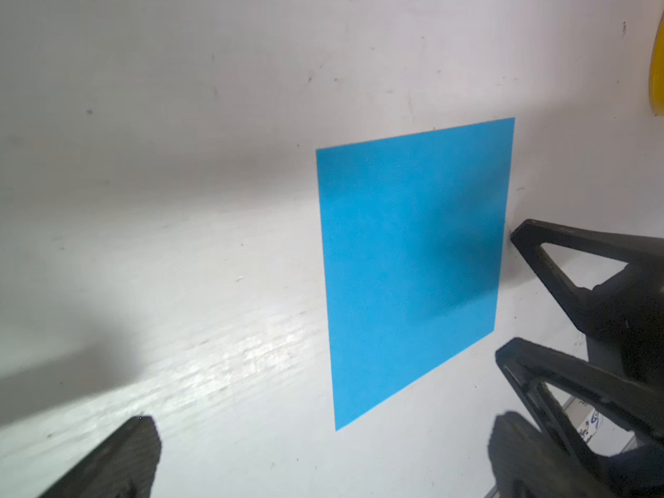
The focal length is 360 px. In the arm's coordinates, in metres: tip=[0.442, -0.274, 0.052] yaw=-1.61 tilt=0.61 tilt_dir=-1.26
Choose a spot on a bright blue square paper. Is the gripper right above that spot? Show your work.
Bright blue square paper: pixel (412, 193)
Spot straight below the gripper: (264, 350)
Gap right in the picture: about 0.069 m
Gap up in the picture: about 0.048 m
Picture right, in the arm's axes = (cos(yaw), sin(yaw)) = (cos(-1.61), sin(-1.61)) = (-0.039, -0.999)
Picture up, in the arm's axes = (-sin(yaw), cos(yaw)) = (0.999, -0.039)
Move = gap right * picture right + gap up * picture up = 0.069 * (-0.039, -0.999) + 0.048 * (0.999, -0.039) = (0.045, -0.071) m
New position = tip + move = (0.442, -0.274) + (0.045, -0.071) = (0.487, -0.345) m
Length of the move = sqrt(0.045^2 + (-0.071)^2) = 0.084 m
Lined up (within 0.02 m)? 0.084 >= 0.02, so no
